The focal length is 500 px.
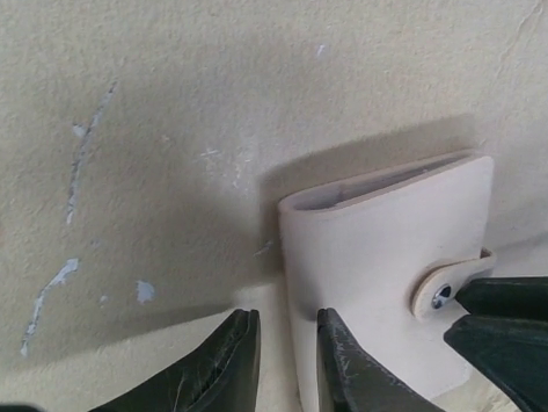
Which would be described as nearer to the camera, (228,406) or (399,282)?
(228,406)

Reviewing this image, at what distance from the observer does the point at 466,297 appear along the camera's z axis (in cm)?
16.9

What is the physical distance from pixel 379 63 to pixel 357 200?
4.0 cm

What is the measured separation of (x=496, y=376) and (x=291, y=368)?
0.071 meters

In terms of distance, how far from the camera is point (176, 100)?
0.123m

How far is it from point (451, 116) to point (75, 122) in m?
0.114

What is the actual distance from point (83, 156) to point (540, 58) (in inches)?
5.97

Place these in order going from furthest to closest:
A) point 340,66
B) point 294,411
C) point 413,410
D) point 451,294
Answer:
1. point 294,411
2. point 451,294
3. point 340,66
4. point 413,410

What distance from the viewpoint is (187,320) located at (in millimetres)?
151

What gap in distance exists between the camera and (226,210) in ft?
0.464

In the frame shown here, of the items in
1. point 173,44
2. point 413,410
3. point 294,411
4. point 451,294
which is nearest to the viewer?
point 413,410

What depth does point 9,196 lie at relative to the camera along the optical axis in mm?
116

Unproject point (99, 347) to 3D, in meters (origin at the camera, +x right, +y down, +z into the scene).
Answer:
(-0.049, 0.040, 0.142)

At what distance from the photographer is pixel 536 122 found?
183 mm

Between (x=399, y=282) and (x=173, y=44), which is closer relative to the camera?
(x=173, y=44)

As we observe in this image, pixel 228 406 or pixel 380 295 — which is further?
pixel 380 295

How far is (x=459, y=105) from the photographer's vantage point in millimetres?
163

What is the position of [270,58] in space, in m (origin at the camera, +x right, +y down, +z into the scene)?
(-0.001, -0.037, 0.129)

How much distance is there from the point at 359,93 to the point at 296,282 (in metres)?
0.058

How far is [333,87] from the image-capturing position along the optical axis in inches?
5.50

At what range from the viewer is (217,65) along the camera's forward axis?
0.407 feet

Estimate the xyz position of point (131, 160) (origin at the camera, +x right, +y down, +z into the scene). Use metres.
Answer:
(-0.034, -0.011, 0.125)
